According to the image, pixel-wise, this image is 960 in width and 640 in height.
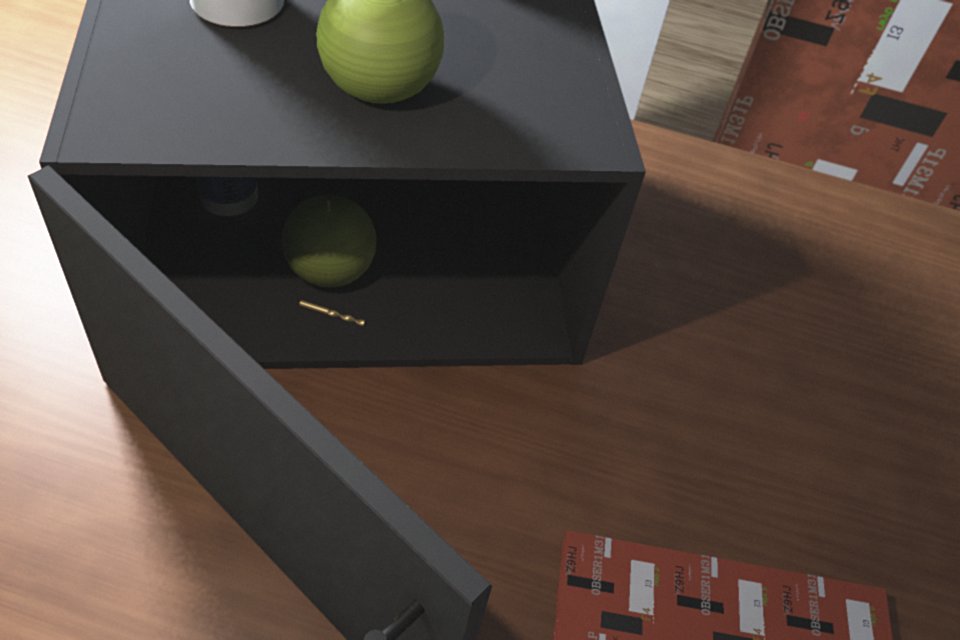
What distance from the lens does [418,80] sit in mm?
585

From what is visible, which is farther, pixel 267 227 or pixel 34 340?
pixel 267 227

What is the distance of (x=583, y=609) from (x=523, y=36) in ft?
1.358

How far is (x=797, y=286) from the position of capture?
0.855 meters

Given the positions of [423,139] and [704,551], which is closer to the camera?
[423,139]

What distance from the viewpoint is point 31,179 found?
54.1cm

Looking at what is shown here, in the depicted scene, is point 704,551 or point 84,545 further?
point 704,551

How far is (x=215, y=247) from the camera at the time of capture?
79.5 centimetres

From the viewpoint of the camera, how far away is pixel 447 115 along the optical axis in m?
0.617

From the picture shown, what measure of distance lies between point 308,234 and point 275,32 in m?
0.157

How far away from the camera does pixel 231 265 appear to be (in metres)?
0.785

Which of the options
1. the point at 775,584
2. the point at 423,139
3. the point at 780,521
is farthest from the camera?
the point at 780,521

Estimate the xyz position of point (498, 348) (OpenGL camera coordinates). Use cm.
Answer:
(1.5, -2.4, -76.0)

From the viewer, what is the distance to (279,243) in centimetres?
80.6

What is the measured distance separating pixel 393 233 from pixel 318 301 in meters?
0.103

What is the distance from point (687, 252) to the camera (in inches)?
34.16

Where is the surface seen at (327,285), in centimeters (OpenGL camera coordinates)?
(-12.6, 2.8, -75.6)

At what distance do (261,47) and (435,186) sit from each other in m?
0.264

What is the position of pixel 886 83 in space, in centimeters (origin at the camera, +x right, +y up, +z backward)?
(71.6, 41.7, -161.8)

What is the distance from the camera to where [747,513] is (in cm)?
70.0

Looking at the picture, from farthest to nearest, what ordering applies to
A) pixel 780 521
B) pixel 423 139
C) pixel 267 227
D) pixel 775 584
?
pixel 267 227
pixel 780 521
pixel 775 584
pixel 423 139

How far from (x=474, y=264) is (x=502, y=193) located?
97mm

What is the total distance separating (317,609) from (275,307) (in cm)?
25.7
